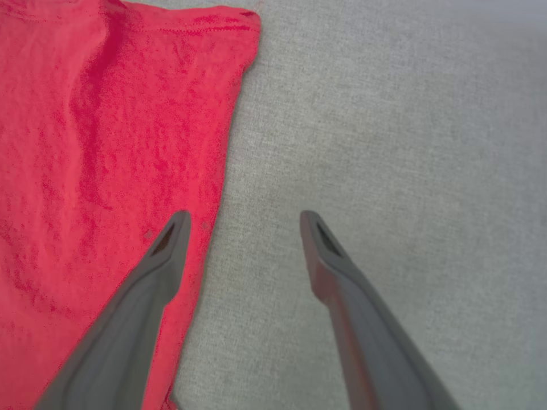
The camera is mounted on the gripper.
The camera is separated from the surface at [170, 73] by 18.8 cm.
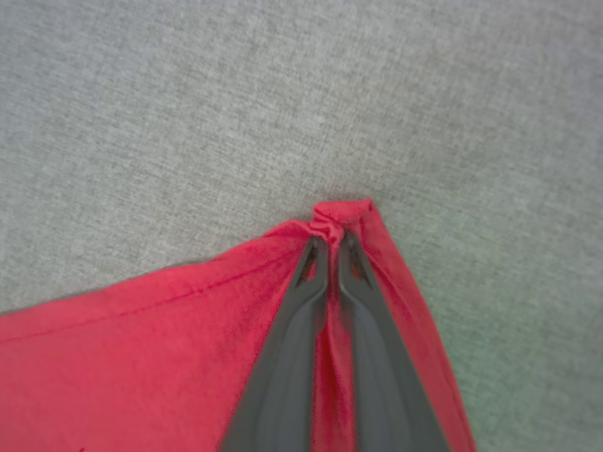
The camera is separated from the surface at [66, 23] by 11.2 cm.
